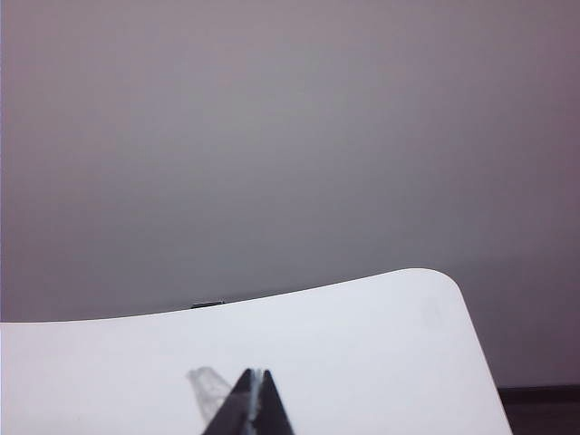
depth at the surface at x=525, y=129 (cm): 71
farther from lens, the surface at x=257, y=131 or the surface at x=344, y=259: surface at x=344, y=259
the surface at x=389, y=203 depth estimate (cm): 81
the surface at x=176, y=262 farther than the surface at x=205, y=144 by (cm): 17
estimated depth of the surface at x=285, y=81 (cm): 71
